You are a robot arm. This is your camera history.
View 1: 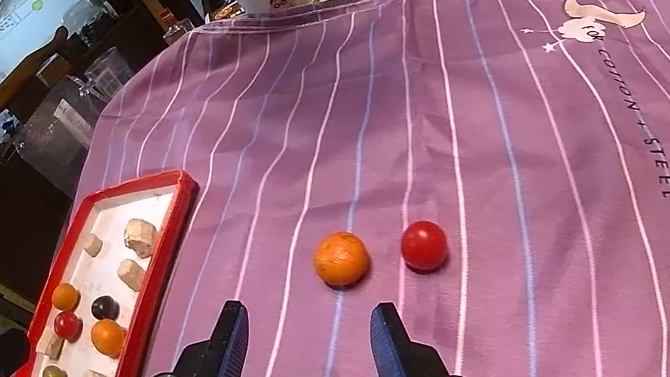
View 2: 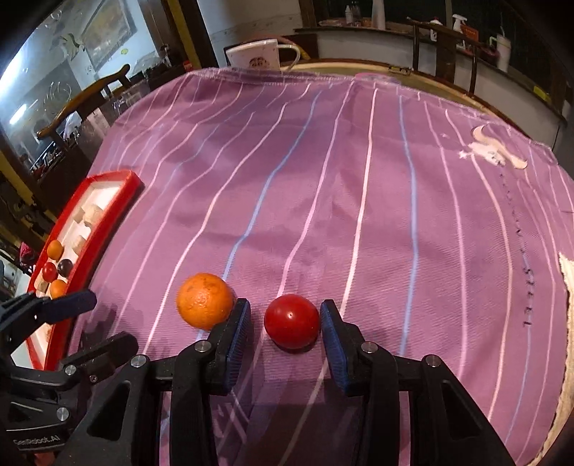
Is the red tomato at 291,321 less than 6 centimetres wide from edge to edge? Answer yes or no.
Yes
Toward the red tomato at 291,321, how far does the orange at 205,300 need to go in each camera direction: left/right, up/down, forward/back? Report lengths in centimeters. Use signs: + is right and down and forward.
[+4.9, +0.6, -1.5]
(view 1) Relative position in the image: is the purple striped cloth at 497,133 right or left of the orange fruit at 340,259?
right
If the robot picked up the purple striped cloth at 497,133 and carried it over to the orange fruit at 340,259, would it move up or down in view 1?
down
